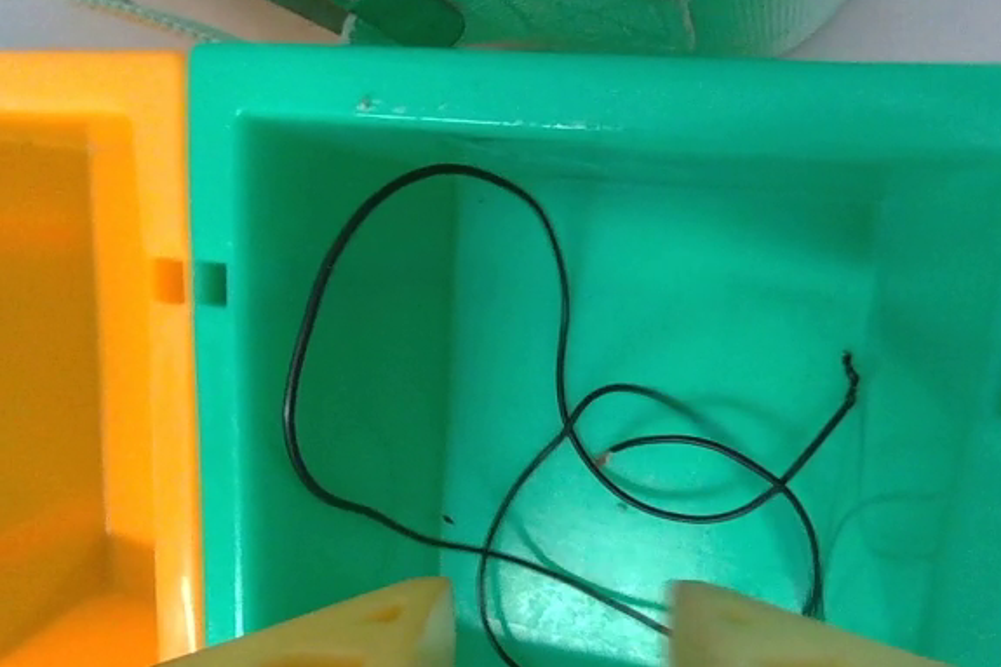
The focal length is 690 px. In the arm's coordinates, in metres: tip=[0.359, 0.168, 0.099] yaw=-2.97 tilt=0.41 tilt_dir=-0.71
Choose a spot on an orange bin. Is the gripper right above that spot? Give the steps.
Orange bin: at (98, 420)
Spot straight below the gripper: (646, 456)
Gap right in the image ≈ -0.174 m
Gap up in the image ≈ -0.003 m
Image right, in the arm's axes = (cos(yaw), sin(yaw)) = (cos(-2.97), sin(-2.97)) = (-0.985, -0.171)
Image up, in the arm's axes = (-sin(yaw), cos(yaw)) = (0.171, -0.985)
Move = gap right * image right + gap up * image up = -0.174 * (-0.985, -0.171) + (-0.003) * (0.171, -0.985) = (0.171, 0.033) m
New position = tip + move = (0.359, 0.168) + (0.171, 0.033) = (0.530, 0.201) m
Length of the move = sqrt(0.171^2 + 0.033^2) = 0.174 m
Lined up (within 0.02 m)? 0.174 >= 0.02, so no
